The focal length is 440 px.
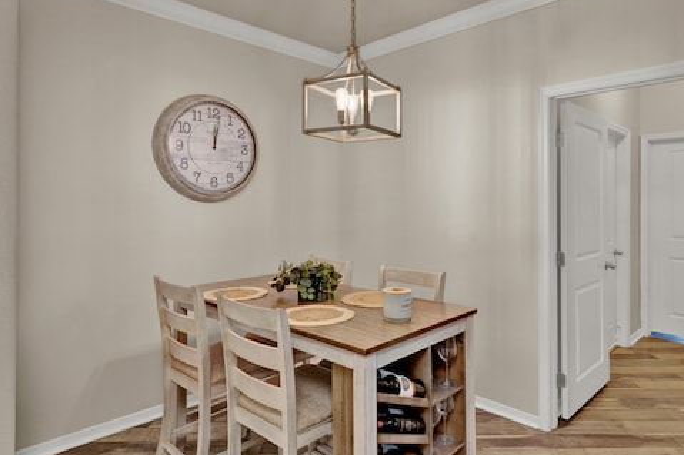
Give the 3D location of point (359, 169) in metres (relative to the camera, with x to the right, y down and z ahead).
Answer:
(0.15, -0.50, 3.68)

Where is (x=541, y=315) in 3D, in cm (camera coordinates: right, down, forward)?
(119, 52, 259)

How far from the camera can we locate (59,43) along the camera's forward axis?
2.45 meters

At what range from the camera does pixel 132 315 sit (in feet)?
9.19

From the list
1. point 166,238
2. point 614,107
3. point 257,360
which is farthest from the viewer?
point 614,107

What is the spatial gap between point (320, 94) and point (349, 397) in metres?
2.75

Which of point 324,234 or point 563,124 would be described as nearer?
point 563,124

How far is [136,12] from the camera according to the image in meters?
2.69

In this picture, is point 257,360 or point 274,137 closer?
point 257,360

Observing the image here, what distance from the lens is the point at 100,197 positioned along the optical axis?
8.65 ft

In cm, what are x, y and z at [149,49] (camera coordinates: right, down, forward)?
(-118, -111, 276)

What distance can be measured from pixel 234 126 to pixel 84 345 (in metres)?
1.61

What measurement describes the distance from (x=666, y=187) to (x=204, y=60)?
13.9 feet

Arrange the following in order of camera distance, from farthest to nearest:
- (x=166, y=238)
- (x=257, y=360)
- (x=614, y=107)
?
(x=614, y=107) > (x=166, y=238) > (x=257, y=360)

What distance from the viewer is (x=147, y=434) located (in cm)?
272

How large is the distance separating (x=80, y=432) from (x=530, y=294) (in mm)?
2672

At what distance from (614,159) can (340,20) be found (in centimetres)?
270

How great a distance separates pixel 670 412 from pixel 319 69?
3496mm

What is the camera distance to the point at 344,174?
3.80 m

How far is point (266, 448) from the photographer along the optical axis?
256cm

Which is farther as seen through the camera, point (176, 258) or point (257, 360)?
point (176, 258)

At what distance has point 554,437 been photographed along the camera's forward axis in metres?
2.52

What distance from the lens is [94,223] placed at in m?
2.63
